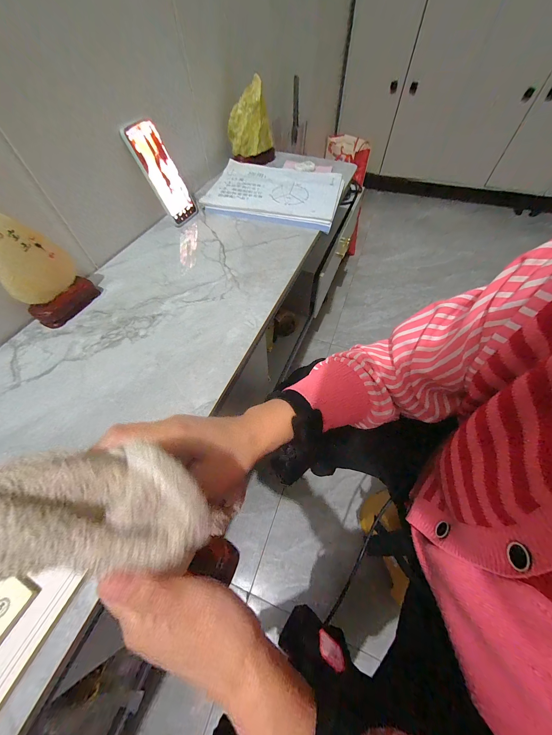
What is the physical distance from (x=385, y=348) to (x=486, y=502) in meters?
0.18

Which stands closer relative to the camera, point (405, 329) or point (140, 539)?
point (140, 539)

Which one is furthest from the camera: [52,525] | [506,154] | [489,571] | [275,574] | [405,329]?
[506,154]

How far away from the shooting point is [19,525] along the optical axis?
107mm

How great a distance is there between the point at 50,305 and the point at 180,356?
219 millimetres

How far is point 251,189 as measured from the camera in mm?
600

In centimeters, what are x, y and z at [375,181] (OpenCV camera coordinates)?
(72.4, -136.9, 184.1)

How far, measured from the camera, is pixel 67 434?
0.29 metres

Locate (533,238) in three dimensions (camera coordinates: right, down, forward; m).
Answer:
(1.446, -0.727, 1.416)

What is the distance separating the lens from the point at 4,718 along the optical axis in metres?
0.18

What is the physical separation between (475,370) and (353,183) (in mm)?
1073

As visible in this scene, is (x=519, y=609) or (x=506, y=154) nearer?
(x=519, y=609)

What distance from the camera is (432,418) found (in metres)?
0.29

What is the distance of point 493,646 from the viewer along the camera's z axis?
194mm

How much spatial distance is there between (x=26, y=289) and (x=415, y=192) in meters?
2.59

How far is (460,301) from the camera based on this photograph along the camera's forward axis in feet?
0.82

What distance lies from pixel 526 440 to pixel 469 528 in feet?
0.32

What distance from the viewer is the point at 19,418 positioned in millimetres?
309

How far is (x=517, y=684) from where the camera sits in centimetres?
17.5

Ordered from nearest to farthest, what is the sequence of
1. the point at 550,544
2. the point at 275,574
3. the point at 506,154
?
the point at 550,544 < the point at 275,574 < the point at 506,154

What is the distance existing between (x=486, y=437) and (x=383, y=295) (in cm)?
109.7

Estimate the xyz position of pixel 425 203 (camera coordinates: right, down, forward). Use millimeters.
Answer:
(1077, -1192, 1820)
